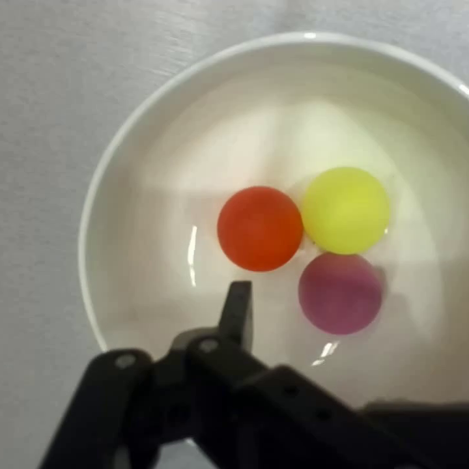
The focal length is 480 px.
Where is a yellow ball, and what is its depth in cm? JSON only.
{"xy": [347, 209], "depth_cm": 19.9}
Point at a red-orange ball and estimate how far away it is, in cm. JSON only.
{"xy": [260, 229], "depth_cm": 20.4}
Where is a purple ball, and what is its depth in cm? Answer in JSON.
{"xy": [340, 299], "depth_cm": 20.7}
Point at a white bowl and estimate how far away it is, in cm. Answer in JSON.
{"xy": [447, 156], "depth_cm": 19.3}
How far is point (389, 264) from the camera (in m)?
0.234
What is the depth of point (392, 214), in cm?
22.7
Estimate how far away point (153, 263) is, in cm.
22.1
